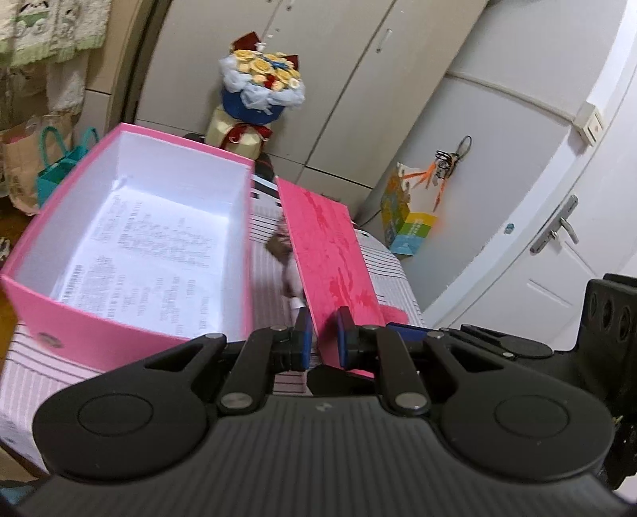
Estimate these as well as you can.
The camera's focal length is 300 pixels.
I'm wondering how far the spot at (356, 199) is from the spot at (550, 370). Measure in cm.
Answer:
126.5 cm.
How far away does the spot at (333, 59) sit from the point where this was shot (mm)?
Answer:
912 mm.
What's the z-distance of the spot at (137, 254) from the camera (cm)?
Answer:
32.2 cm.
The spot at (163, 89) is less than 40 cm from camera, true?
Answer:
No.
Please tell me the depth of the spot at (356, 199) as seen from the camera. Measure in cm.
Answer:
135.9 cm.
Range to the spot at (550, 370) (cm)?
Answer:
12.8 cm.
